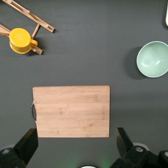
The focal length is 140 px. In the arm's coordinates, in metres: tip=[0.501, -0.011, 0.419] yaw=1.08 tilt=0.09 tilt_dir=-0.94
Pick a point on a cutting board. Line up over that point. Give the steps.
Cutting board: at (71, 111)
Where the gripper would land: (87, 83)
Error right in the image ~ -0.074 m
Error up in the image ~ -0.125 m
Image right, in the arm's axes = (cos(yaw), sin(yaw)) = (cos(1.08), sin(1.08)) = (0.471, 0.882)
Image up, in the arm's axes = (-sin(yaw), cos(yaw)) = (-0.882, 0.471)
Move = error right * image right + error up * image up = -0.074 * (0.471, 0.882) + (-0.125) * (-0.882, 0.471) = (0.075, -0.124) m
Target = tip + move = (0.501, -0.011) + (0.075, -0.124) = (0.576, -0.135) m
Distance to move = sqrt(0.075**2 + (-0.124)**2) = 0.145 m
Lined up before the move (within 0.02 m)? 0.145 >= 0.02, so no
